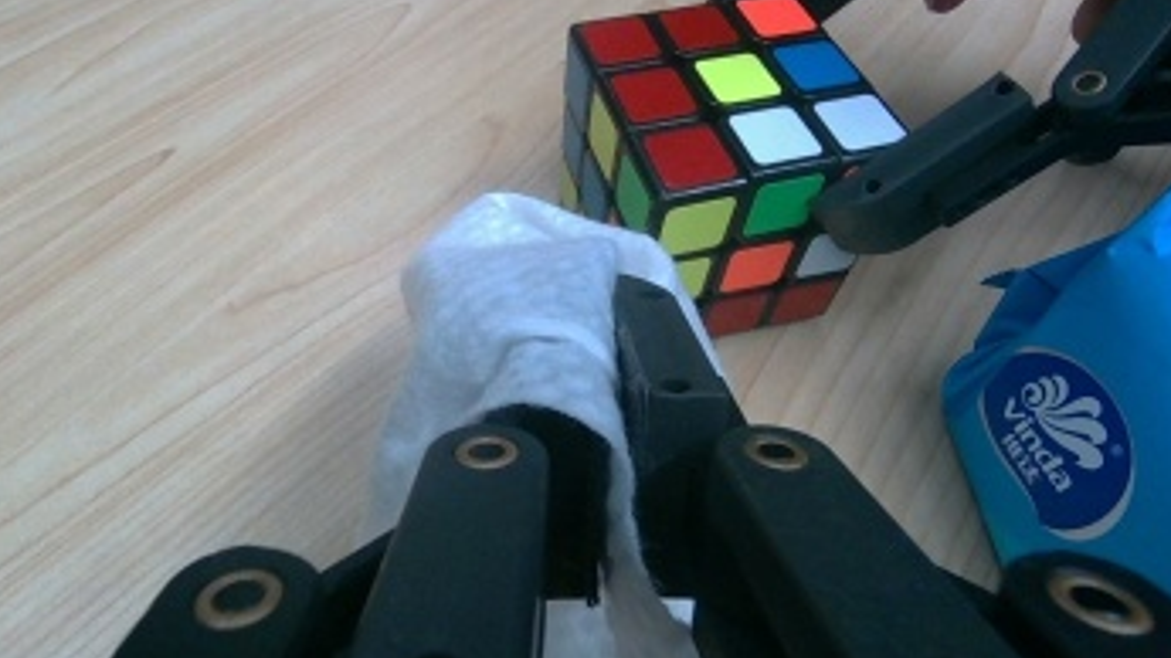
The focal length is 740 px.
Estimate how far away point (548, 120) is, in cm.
22.7
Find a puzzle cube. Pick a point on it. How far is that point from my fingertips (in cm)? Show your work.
Where the fingertips would meet: pixel (582, 361), depth ~ 11.4 cm
Puzzle cube: pixel (728, 113), depth ~ 14.7 cm
Ahead = object depth - fingertip depth = 14.7 - 11.4 = 3.3 cm
Right of the fingertips ~ 3.2 cm
Down from the fingertips ~ -4.7 cm
Total distance = sqrt(ahead**2 + right**2 + down**2) = sqrt(3.3**2 + 3.2**2 + (-4.7)**2) = 6.6 cm
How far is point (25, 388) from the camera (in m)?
0.17
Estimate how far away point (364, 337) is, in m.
0.18
